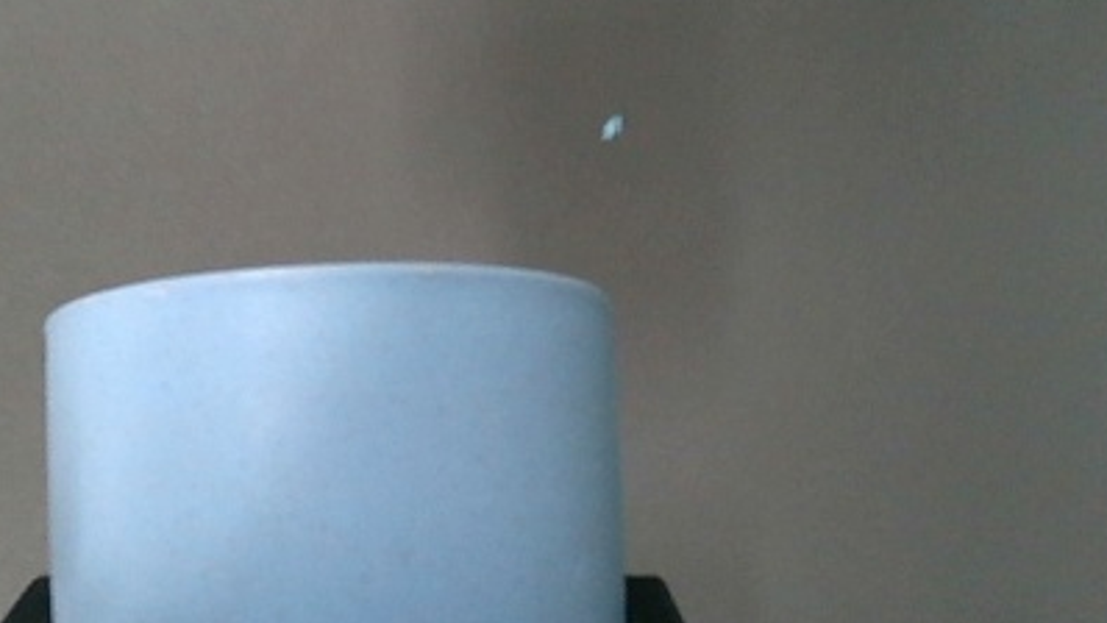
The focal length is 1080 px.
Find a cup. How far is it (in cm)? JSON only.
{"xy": [332, 482], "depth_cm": 10.7}
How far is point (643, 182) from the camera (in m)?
0.344
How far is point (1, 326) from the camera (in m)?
0.345
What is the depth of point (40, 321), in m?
0.345
